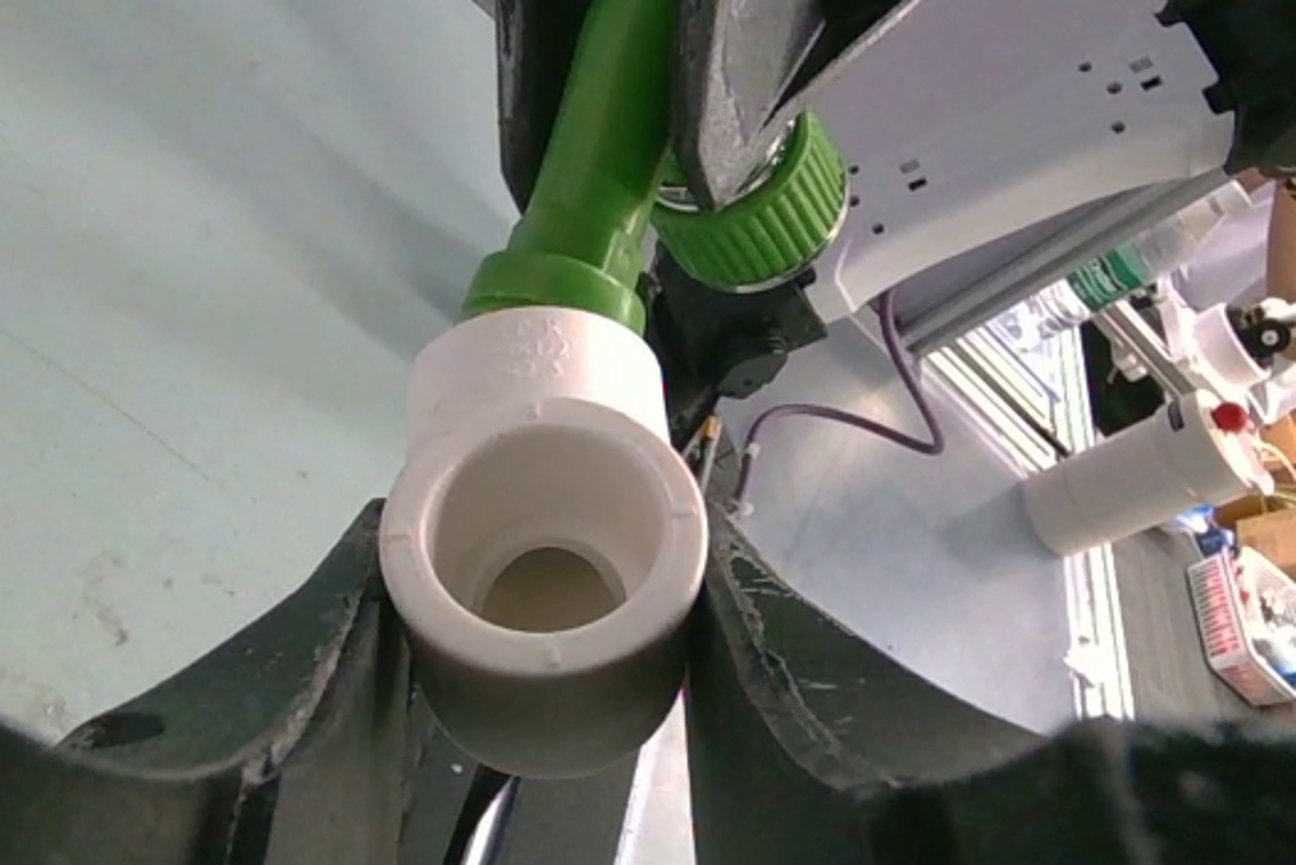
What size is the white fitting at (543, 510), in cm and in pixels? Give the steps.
Physical size ≈ 5.8 cm
Edges: (543, 309), (543, 775)
Size in pixels = 775 − 309 = 466 px
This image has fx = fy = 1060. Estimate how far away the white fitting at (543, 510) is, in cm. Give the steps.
Distance = focal length × physical size ÷ size in pixels = 1060 × 5.8 ÷ 466 = 13.2 cm
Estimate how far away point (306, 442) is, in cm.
47.1
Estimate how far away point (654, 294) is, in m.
0.563
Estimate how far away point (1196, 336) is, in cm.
135.0
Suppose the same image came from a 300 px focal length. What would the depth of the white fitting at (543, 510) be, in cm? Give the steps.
Distance = focal length × physical size ÷ size in pixels = 300 × 5.8 ÷ 466 = 3.7 cm
